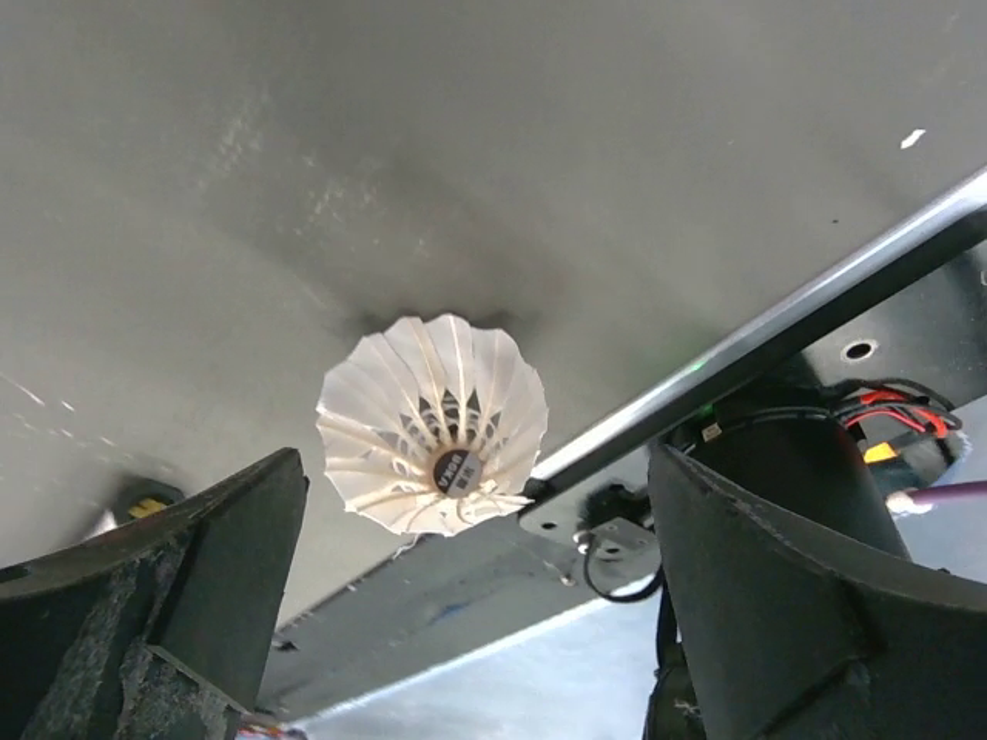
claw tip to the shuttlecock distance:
0.052 meters
